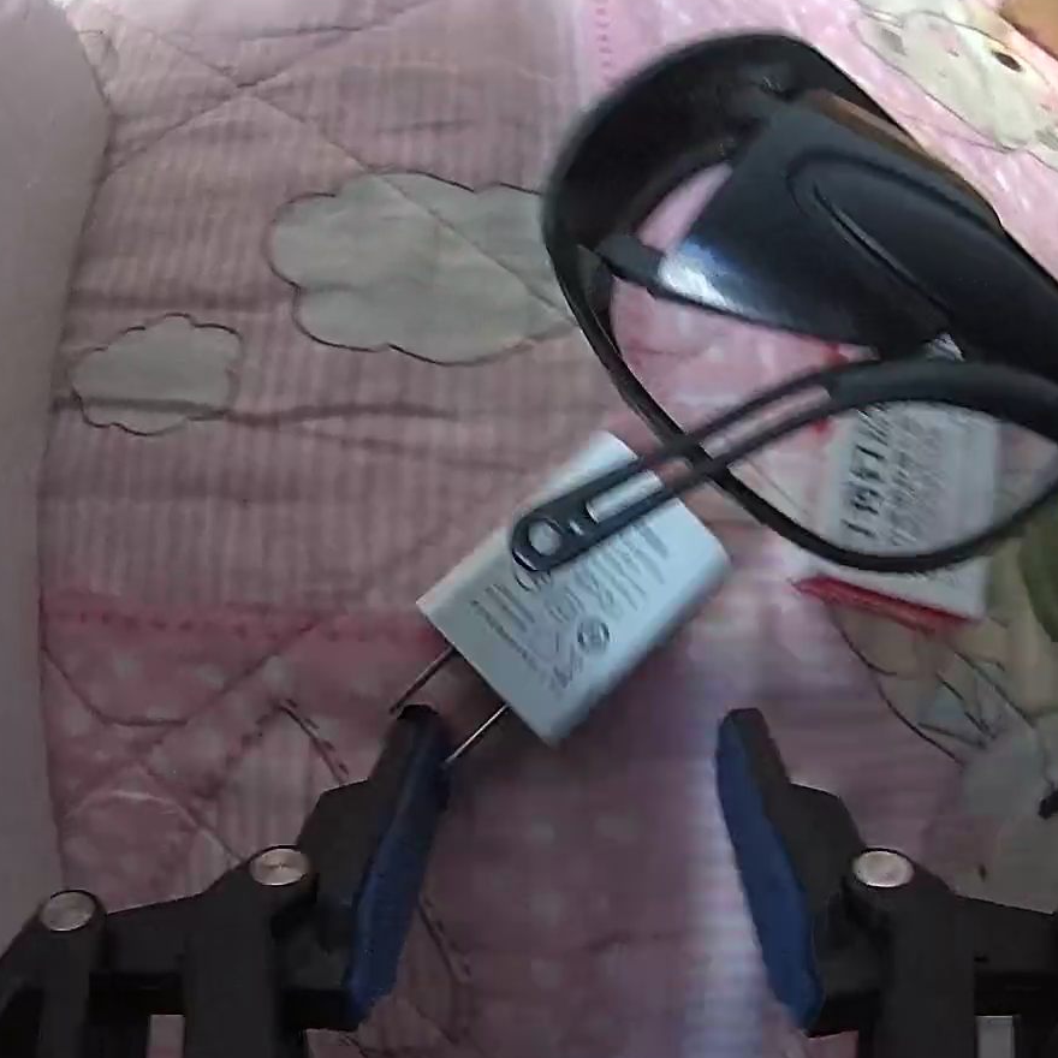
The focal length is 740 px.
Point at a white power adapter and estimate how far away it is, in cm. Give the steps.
Pixel: (552, 641)
Endpoints: (487, 541), (619, 681)
Size in the image = sqrt((619 - 487)**2 + (681 - 541)**2) = 192 px
True size ~ 3.0 cm
Depth = focal length * true size / size in the image = 740 * 3.0 / 192 = 11.6 cm
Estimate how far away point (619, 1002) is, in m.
0.117
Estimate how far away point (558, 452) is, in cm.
13.5
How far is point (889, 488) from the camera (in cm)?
12.8
